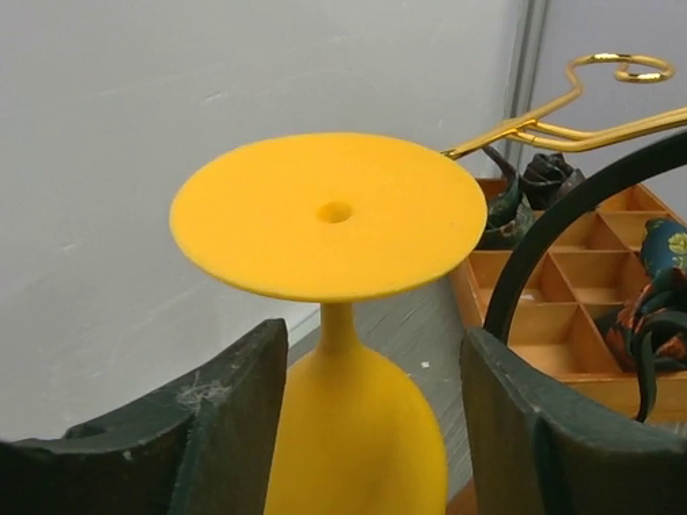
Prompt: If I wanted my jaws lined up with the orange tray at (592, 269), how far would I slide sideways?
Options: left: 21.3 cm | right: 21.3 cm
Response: right: 21.3 cm

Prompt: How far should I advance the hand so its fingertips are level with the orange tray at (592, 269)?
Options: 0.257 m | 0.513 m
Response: 0.257 m

